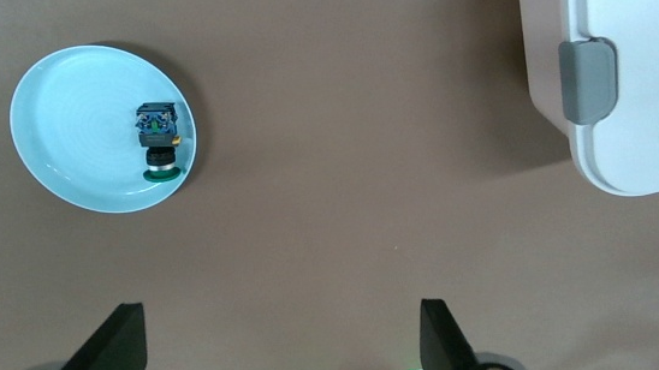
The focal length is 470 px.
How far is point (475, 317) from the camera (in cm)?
61.6
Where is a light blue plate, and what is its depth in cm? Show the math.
Pixel: (77, 100)
Endpoints: (17, 86), (188, 172)
Apparent size = sqrt((188 - 17)^2 + (172 - 86)^2) = 191 px
Real size: about 18.5 cm
Depth = focal length * real size / apparent size = 470 * 18.5 / 191 = 45.5 cm
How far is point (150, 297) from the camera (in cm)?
57.4
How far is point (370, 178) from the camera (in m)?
0.53
